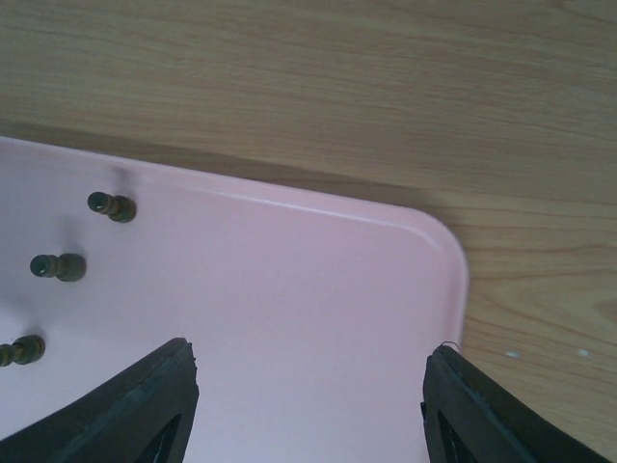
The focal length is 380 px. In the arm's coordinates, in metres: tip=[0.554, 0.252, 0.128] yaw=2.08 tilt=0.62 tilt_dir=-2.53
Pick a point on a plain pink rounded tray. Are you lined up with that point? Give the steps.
Plain pink rounded tray: at (313, 301)
Where the gripper would land, going straight down: (329, 328)
Gap right in the picture ~ -0.008 m
Gap up in the picture ~ 0.014 m
Picture right, in the arm's axes = (cos(yaw), sin(yaw)) = (cos(2.08), sin(2.08)) = (-0.487, 0.873)
Picture up, in the arm's axes = (-sin(yaw), cos(yaw)) = (-0.873, -0.487)
Move = gap right * picture right + gap up * picture up = -0.008 * (-0.487, 0.873) + 0.014 * (-0.873, -0.487) = (-0.008, -0.014) m
New position = tip + move = (0.554, 0.252) + (-0.008, -0.014) = (0.546, 0.238) m
Length of the move = sqrt((-0.008)**2 + (-0.014)**2) = 0.016 m
Lined up (within 0.02 m)? 0.016 < 0.02, so yes
